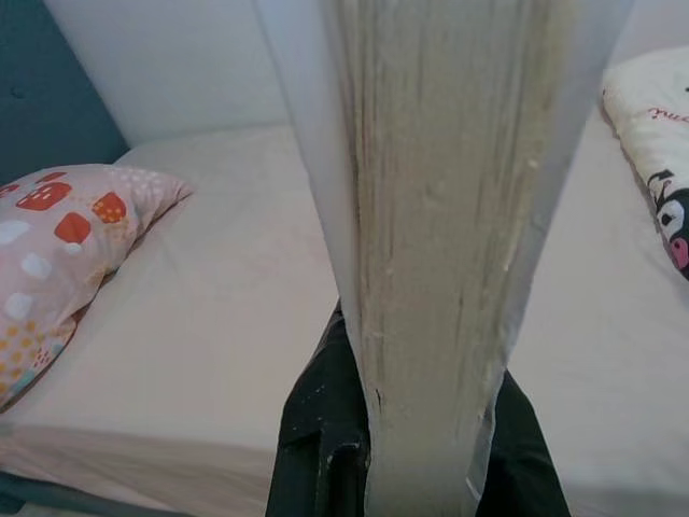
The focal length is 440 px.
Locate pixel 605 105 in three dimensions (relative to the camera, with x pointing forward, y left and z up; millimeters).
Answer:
(878, -513, 305)

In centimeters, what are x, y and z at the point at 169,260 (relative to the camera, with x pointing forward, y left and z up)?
(80.0, 32.4, -0.5)

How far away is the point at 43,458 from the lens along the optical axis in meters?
0.667

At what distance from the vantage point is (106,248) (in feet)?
2.555

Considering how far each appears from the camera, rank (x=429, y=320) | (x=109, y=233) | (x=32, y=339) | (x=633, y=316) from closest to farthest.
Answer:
(x=429, y=320), (x=633, y=316), (x=32, y=339), (x=109, y=233)

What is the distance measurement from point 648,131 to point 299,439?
0.852 metres

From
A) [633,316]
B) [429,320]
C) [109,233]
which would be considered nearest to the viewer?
[429,320]

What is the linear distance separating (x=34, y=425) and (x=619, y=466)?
2.341 feet

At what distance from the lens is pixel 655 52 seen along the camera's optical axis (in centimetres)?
86.9

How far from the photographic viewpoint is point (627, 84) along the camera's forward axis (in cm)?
82.9

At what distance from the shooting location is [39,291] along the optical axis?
0.675 meters

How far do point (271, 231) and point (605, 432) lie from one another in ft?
1.885

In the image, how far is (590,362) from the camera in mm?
476

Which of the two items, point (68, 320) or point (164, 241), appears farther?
point (164, 241)

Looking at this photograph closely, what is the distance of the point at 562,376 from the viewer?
47.0 cm

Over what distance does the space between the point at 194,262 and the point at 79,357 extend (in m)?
0.228

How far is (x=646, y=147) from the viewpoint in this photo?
70.7 cm

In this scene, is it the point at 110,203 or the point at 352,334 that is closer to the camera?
the point at 352,334

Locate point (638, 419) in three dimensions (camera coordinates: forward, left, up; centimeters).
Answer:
(42.6, -28.1, -15.7)

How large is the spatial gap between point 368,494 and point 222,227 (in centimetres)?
81.4

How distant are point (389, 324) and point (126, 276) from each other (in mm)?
839

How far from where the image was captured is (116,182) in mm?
836
